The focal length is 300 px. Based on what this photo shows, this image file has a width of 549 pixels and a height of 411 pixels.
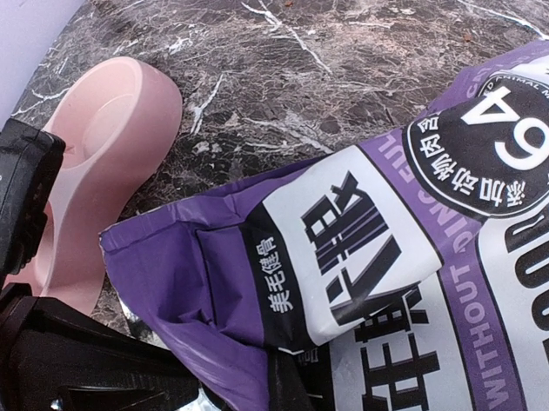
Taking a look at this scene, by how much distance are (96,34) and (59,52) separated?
10.9 cm

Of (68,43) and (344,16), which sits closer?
(344,16)

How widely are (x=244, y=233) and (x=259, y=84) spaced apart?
0.18 m

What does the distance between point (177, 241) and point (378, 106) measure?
7.53 inches

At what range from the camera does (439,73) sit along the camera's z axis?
0.22 meters

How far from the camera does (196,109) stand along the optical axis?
0.876 ft

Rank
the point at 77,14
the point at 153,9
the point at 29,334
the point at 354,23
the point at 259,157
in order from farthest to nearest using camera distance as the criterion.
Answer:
the point at 77,14, the point at 153,9, the point at 354,23, the point at 259,157, the point at 29,334

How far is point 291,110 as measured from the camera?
24.2cm

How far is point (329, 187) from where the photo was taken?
0.357 feet

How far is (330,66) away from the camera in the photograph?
0.25 m

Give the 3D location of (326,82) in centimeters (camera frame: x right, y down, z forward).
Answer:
(4.6, -10.6, 24.2)

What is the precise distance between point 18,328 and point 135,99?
0.663 ft

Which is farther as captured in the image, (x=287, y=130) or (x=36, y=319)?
(x=287, y=130)

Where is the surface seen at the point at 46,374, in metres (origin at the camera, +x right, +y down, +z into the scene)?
(-0.081, 0.061, 0.073)

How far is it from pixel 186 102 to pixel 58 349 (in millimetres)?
248

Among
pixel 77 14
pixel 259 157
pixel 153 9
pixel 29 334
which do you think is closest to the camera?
pixel 29 334

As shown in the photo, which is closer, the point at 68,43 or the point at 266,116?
the point at 266,116

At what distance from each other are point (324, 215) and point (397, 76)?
19.0cm

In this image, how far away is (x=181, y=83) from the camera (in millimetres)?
284

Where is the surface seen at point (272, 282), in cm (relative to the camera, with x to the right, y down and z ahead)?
(-0.1, 2.7, 10.1)

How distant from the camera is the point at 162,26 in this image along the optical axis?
1.088 feet

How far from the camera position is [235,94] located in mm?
261

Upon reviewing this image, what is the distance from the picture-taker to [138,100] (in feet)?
0.74
